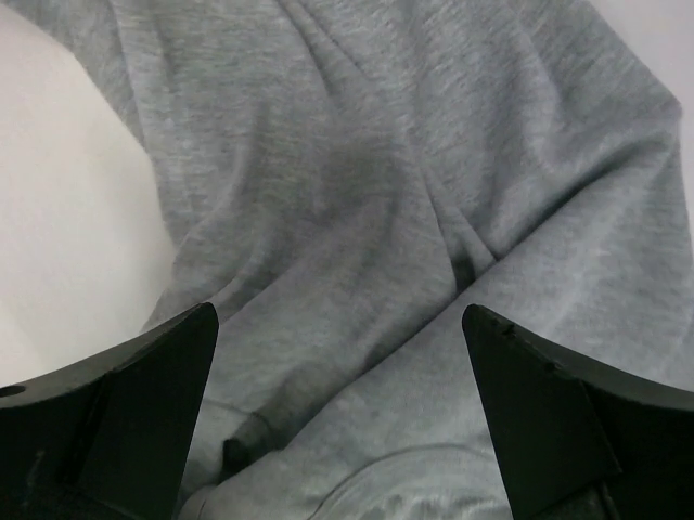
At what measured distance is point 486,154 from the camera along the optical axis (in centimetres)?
15.8

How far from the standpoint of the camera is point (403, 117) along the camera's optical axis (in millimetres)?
157

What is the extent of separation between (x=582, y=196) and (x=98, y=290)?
0.21 metres

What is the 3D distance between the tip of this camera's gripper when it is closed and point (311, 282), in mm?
25

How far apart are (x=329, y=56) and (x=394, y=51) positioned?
2.5 centimetres

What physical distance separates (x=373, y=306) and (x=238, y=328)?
55 millimetres

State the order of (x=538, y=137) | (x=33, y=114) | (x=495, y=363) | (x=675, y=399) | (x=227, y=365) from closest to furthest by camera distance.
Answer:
(x=675, y=399), (x=495, y=363), (x=538, y=137), (x=227, y=365), (x=33, y=114)

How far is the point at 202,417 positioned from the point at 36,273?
11.0 cm

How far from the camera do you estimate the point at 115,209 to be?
7.62 inches

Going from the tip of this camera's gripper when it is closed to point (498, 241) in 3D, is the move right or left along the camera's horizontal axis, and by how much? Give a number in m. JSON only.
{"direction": "right", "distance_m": 0.059}

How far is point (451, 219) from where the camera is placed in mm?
160

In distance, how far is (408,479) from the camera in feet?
0.58

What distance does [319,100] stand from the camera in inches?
6.12

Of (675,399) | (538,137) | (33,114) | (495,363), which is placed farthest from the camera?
(33,114)

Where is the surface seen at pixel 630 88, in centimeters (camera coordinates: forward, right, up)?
(14.9, 10.1, 6.3)

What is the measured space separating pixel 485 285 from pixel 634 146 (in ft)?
0.23

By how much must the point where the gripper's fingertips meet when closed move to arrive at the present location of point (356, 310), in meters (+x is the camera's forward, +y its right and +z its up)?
(0.022, 0.005, 0.000)

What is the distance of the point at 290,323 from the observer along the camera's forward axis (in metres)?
0.17

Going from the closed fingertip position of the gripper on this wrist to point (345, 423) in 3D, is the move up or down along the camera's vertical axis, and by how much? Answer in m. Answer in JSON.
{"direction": "down", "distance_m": 0.046}

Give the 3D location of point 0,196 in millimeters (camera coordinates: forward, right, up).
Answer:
(195, -163, 32)

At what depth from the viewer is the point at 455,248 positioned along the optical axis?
0.16 metres

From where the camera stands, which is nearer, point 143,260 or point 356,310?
point 356,310

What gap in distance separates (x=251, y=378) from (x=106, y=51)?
14.9cm

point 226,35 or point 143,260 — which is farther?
point 143,260

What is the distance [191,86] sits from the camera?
16.1 centimetres

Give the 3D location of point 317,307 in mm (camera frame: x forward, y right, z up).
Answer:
(171, -13, -17)
